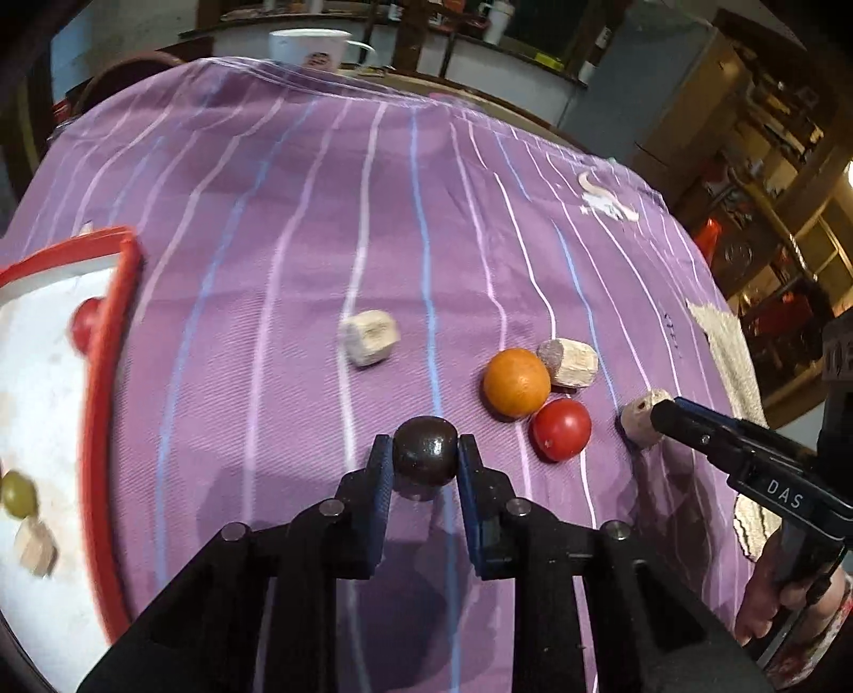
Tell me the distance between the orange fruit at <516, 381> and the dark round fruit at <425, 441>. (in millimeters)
57 mm

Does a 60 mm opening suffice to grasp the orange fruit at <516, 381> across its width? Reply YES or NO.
YES

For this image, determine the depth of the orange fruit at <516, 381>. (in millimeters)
147 mm

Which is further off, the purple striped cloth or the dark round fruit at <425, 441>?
the purple striped cloth

